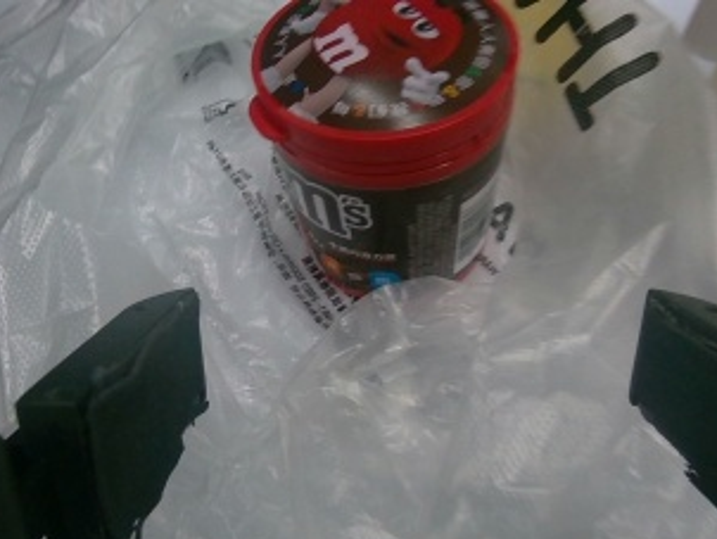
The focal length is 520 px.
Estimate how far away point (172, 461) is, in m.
0.079
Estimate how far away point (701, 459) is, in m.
0.075
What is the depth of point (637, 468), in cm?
10.5
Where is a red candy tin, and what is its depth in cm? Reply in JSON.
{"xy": [385, 74], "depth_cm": 11.3}
